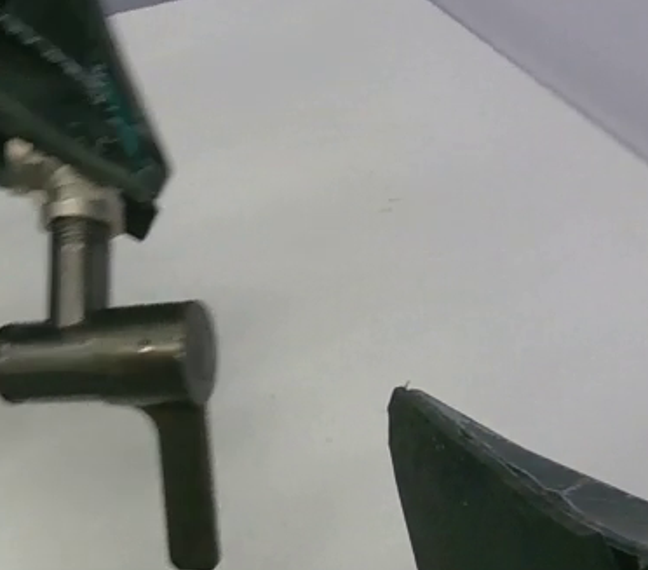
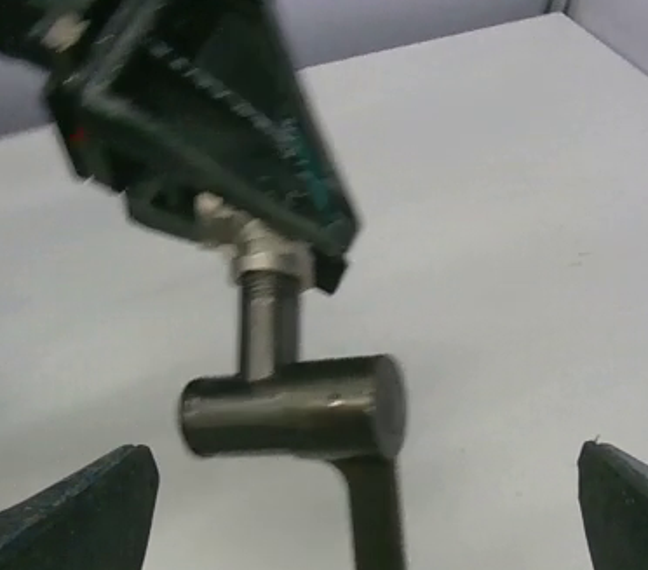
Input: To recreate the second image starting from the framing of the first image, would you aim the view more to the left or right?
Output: Left
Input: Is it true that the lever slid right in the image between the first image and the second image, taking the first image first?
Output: Yes
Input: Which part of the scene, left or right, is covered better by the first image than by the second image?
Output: Right
